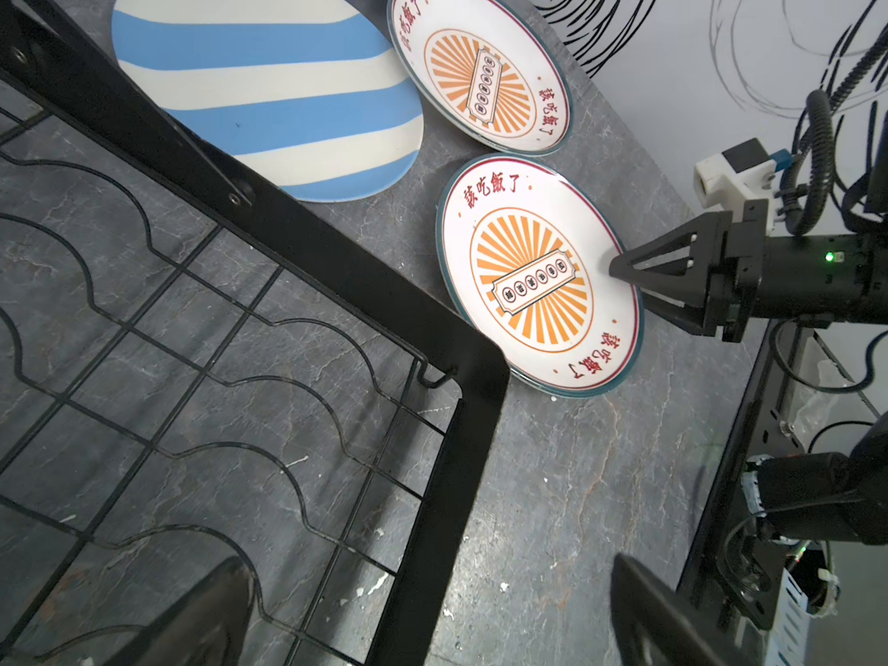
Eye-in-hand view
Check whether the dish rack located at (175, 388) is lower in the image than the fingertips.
no
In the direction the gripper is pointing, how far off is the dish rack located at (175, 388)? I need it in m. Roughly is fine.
0.10
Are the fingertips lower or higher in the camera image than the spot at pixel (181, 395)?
lower
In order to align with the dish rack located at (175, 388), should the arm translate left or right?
left
